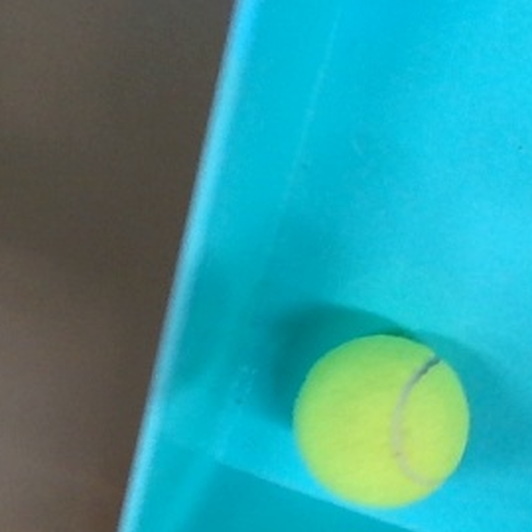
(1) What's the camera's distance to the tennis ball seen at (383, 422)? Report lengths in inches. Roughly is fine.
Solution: 11
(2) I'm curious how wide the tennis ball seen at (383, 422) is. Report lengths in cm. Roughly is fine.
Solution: 6
